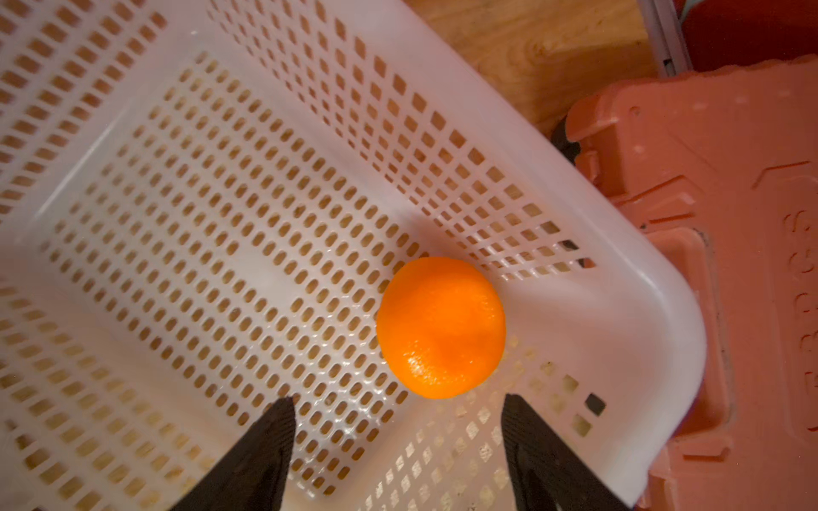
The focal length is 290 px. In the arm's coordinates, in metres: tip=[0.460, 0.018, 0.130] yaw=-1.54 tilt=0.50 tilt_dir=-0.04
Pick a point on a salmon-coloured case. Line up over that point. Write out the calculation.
Salmon-coloured case: at (729, 222)
Spot straight below the gripper: (398, 350)
Error right in the image ~ 0.191 m
Error up in the image ~ 0.068 m
Image right, in the arm's axes = (cos(yaw), sin(yaw)) = (cos(-1.54), sin(-1.54)) = (0.031, -1.000)
Image up, in the arm's axes = (-sin(yaw), cos(yaw)) = (1.000, 0.031)
Move = error right * image right + error up * image up = 0.191 * (0.031, -1.000) + 0.068 * (1.000, 0.031) = (0.074, -0.189) m
Goal = tip + move = (0.460, 0.018) + (0.074, -0.189) = (0.534, -0.171) m
Length of the move = sqrt(0.074**2 + (-0.189)**2) = 0.203 m
Already lined up (within 0.02 m)? 0.203 >= 0.02, so no
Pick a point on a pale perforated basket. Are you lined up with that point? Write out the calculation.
Pale perforated basket: at (642, 284)
Spot straight below the gripper: (398, 350)
Error right in the image ~ 0.094 m
Error up in the image ~ 0.039 m
Image right, in the arm's axes = (cos(yaw), sin(yaw)) = (cos(-1.54), sin(-1.54)) = (0.031, -1.000)
Image up, in the arm's axes = (-sin(yaw), cos(yaw)) = (1.000, 0.031)
Move = error right * image right + error up * image up = 0.094 * (0.031, -1.000) + 0.039 * (1.000, 0.031) = (0.042, -0.093) m
Goal = tip + move = (0.460, 0.018) + (0.042, -0.093) = (0.502, -0.075) m
Length of the move = sqrt(0.042**2 + (-0.093)**2) = 0.102 m
Lined up (within 0.02 m)? 0.102 >= 0.02, so no
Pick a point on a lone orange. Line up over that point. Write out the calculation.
Lone orange: at (439, 326)
Spot straight below the gripper: (398, 350)
Error right in the image ~ 0.023 m
Error up in the image ~ 0.013 m
Image right, in the arm's axes = (cos(yaw), sin(yaw)) = (cos(-1.54), sin(-1.54)) = (0.031, -1.000)
Image up, in the arm's axes = (-sin(yaw), cos(yaw)) = (1.000, 0.031)
Move = error right * image right + error up * image up = 0.023 * (0.031, -1.000) + 0.013 * (1.000, 0.031) = (0.014, -0.023) m
Goal = tip + move = (0.460, 0.018) + (0.014, -0.023) = (0.474, -0.005) m
Length of the move = sqrt(0.014**2 + (-0.023)**2) = 0.027 m
Already lined up (within 0.02 m)? 0.027 >= 0.02, so no
